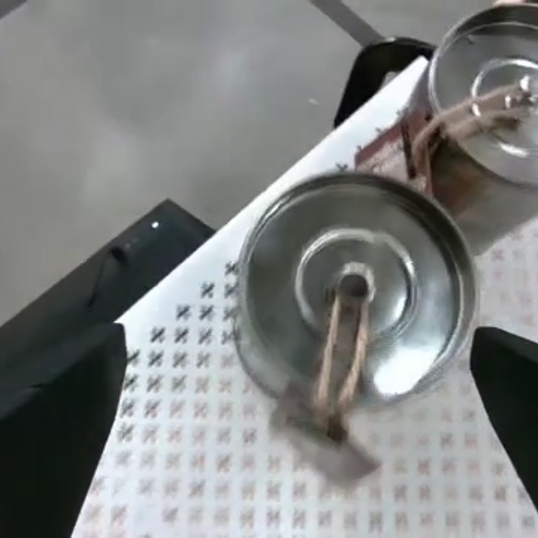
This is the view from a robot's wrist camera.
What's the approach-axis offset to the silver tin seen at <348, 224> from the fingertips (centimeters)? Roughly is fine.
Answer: 5 cm forward.
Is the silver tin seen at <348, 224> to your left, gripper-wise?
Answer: No.
